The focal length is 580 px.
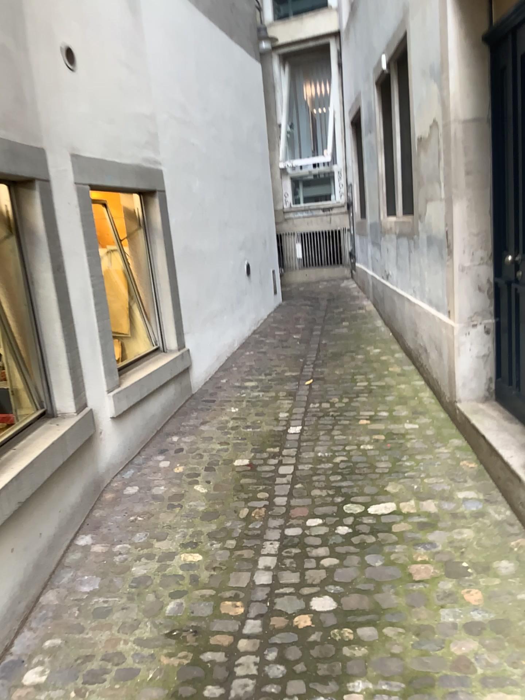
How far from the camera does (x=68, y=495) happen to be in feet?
9.14

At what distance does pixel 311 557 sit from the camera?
2488 millimetres

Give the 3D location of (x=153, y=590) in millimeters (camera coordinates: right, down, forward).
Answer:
(-444, 1020, 2381)

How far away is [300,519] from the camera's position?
2.77m

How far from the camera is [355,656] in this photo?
77.4 inches

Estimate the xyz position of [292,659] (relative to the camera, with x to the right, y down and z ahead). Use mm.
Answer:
(107, 1085, 1987)

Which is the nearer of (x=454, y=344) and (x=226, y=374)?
(x=454, y=344)

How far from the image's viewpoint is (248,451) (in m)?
3.50

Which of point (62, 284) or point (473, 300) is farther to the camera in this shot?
point (473, 300)

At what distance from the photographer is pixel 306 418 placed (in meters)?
3.88

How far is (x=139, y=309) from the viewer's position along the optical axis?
13.9ft

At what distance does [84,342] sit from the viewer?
3.00 metres

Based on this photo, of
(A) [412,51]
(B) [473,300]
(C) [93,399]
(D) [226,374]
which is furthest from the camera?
(D) [226,374]

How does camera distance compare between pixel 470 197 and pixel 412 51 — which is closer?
pixel 470 197

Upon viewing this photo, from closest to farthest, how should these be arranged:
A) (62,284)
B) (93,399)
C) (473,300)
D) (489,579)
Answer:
(489,579) < (62,284) < (93,399) < (473,300)

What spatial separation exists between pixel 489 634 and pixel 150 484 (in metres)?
1.87

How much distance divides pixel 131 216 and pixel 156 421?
1.47 metres

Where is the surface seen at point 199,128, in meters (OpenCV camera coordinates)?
(-0.53, -1.83, 4.96)

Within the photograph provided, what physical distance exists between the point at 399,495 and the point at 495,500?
1.45ft

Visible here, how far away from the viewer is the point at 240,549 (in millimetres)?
2596

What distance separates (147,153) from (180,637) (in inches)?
119

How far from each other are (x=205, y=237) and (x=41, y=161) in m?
2.34

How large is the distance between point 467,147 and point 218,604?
263 cm
